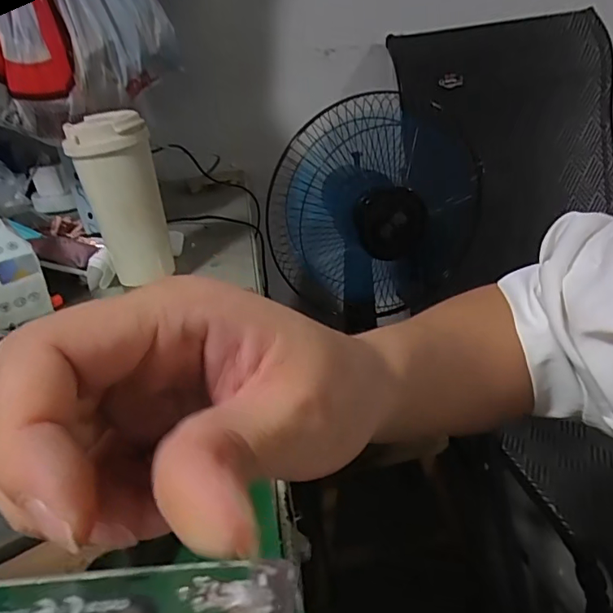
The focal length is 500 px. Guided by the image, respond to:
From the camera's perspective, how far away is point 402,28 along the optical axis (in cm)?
103.8

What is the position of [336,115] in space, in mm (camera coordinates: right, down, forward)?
(40, -256, 671)

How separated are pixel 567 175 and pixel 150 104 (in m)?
0.891

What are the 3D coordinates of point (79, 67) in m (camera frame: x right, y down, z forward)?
(-0.254, -0.267, 0.562)

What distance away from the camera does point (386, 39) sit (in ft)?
3.496

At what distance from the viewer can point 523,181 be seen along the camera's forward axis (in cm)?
106.6

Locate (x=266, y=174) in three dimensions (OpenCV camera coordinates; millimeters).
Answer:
(-125, -409, 1554)

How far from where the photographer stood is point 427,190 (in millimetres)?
818

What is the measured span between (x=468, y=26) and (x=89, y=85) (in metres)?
0.850

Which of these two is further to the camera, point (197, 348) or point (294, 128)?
point (294, 128)

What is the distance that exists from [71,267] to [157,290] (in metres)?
0.550

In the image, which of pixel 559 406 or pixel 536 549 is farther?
pixel 536 549

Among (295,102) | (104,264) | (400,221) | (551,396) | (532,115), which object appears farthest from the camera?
(295,102)

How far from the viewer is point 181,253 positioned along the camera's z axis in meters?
0.681

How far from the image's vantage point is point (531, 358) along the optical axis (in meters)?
0.281

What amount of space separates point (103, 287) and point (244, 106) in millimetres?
952

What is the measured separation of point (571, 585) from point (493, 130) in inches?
37.17

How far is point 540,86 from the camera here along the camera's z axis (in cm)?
101.9

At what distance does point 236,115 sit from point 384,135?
87.0 cm

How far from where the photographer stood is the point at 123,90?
2.006ft

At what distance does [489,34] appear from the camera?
1.057 meters

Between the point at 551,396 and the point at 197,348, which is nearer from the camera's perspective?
the point at 197,348

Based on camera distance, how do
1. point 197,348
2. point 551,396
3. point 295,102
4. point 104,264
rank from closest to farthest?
point 197,348 < point 551,396 < point 104,264 < point 295,102
